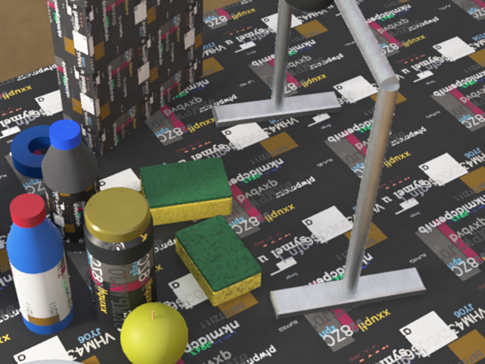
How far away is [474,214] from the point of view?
1.027 m

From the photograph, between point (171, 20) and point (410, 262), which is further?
point (171, 20)

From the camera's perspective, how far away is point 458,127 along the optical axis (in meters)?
1.131

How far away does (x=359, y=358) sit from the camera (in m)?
0.887

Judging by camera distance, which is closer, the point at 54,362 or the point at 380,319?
the point at 54,362

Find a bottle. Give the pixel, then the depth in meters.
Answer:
(39, 267), 0.818 meters

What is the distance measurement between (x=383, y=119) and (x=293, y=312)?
25.3cm

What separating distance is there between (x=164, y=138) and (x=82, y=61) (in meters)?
0.161

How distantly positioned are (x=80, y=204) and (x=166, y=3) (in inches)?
10.56

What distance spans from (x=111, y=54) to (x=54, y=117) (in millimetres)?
163

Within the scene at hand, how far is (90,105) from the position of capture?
40.11 inches

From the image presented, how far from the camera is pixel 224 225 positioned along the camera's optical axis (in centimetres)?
96.1

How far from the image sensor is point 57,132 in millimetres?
875

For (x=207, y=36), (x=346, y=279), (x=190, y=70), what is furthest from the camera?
(x=207, y=36)

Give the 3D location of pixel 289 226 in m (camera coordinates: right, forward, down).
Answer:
(0.052, 1.004, 0.049)

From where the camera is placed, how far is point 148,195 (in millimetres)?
982

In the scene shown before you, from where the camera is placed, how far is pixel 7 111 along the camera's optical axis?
111.9 cm

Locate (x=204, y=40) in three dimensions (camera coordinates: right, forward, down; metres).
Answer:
(-0.051, 1.235, -0.194)
